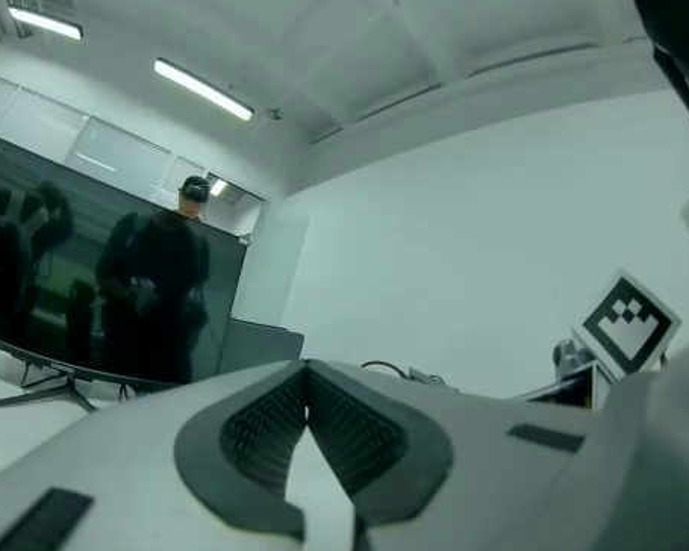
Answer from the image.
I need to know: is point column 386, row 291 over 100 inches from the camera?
No
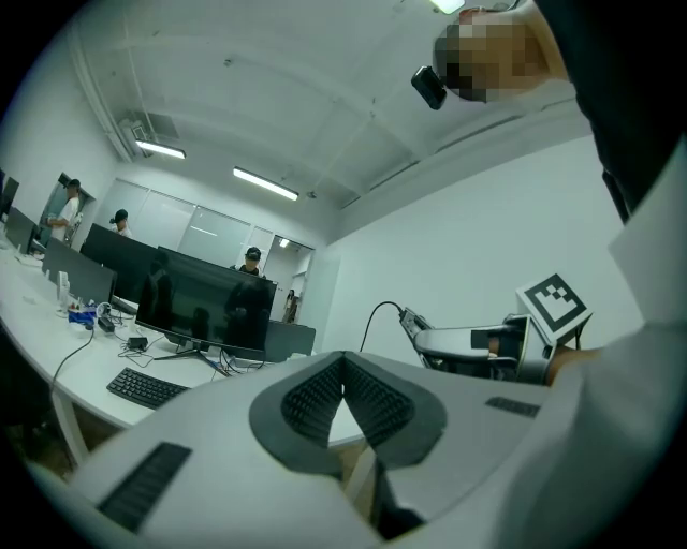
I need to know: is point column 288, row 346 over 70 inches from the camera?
No
